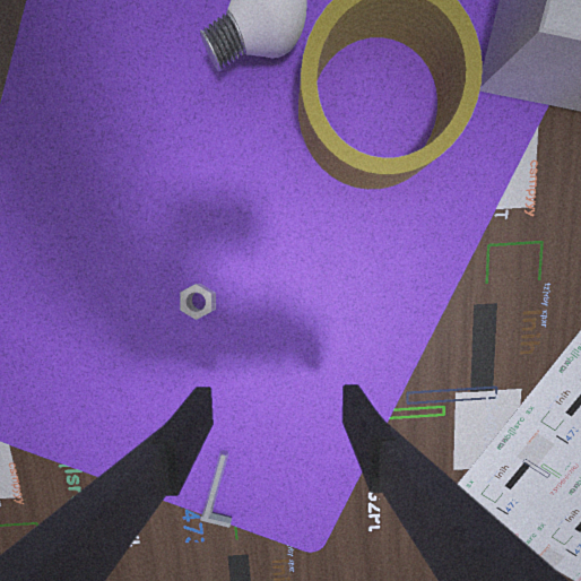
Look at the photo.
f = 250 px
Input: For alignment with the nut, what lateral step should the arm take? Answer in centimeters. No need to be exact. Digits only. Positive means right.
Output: -6
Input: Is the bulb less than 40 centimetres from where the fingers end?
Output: Yes.
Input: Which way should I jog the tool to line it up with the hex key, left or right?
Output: left
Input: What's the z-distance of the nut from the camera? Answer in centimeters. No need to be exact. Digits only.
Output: 16
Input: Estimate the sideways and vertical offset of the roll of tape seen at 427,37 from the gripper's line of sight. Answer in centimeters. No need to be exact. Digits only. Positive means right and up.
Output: 8, 19
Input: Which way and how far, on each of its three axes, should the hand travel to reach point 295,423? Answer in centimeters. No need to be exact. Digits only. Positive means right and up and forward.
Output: 1, -4, 6
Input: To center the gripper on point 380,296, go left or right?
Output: right
